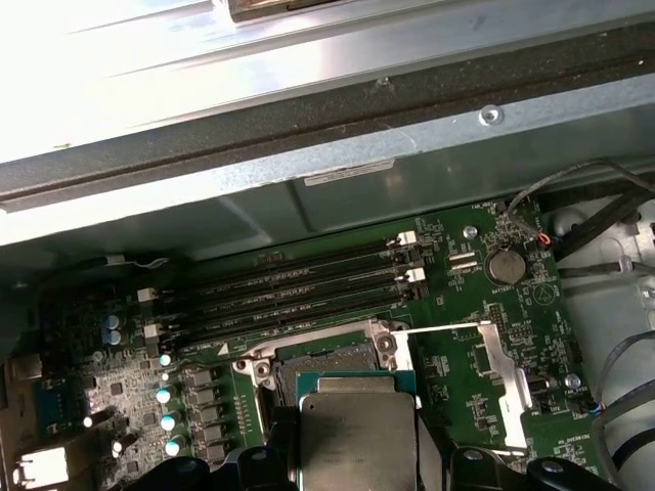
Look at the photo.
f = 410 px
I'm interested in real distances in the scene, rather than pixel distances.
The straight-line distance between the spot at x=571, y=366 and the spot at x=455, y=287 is 78 millimetres.
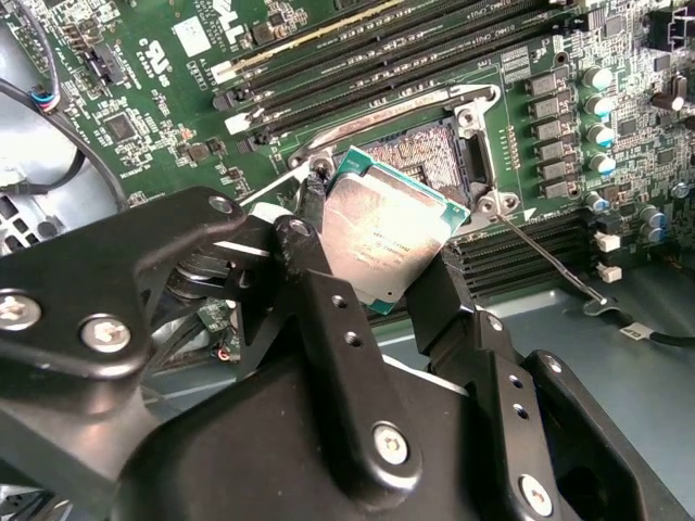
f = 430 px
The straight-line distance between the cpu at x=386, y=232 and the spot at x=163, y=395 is 224 millimetres.
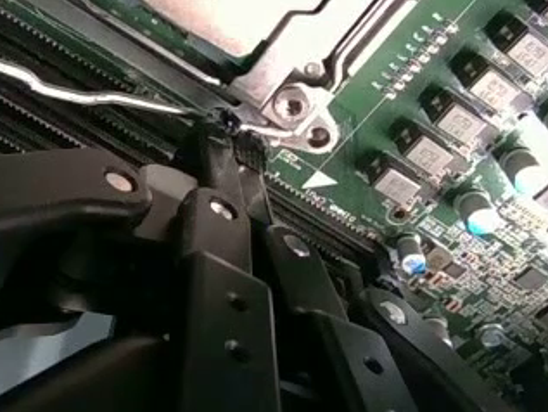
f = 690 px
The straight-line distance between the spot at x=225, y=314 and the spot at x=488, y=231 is 107 millimetres.
